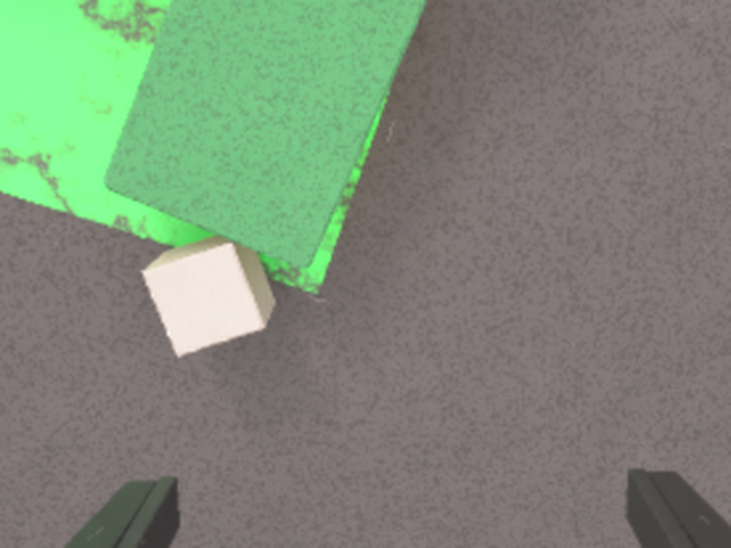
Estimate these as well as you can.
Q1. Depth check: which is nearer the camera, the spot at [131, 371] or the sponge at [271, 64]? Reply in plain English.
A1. Between the spot at [131, 371] and the sponge at [271, 64], the one that comes first in depth is the sponge at [271, 64].

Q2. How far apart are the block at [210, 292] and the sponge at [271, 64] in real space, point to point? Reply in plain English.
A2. Straight-line distance, the block at [210, 292] to the sponge at [271, 64]: 6.5cm.

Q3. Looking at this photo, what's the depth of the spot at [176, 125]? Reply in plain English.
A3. The spot at [176, 125] is at a depth of 20.8cm.

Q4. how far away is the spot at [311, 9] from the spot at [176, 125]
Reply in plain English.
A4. The spot at [311, 9] lies at a distance from the spot at [176, 125] of about 4.8cm.

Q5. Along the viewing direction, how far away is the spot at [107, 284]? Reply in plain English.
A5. The distance between the lens and the spot at [107, 284] is 24.8cm.

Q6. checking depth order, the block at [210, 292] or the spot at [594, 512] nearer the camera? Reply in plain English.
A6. Between the block at [210, 292] and the spot at [594, 512], the one that comes first in depth is the block at [210, 292].

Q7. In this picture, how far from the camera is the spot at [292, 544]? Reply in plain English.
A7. In this image, the depth of the spot at [292, 544] is roughly 27.2cm.

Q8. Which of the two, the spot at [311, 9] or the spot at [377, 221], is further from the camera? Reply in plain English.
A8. Of the spot at [311, 9] and the spot at [377, 221], the one with the larger depth is the spot at [377, 221].

